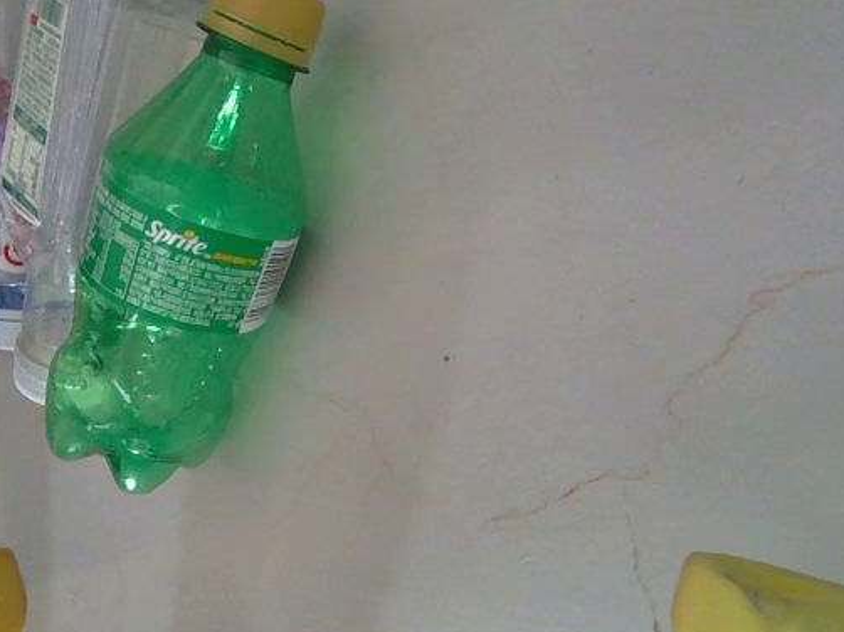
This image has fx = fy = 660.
Which vertical rule-of-thirds line is the yellow cap seen at x=259, y=10 nearer to: left or right?
Answer:
left
Which side of the image, right or left, is farther from the bottle seen at x=199, y=205?
Answer:
right
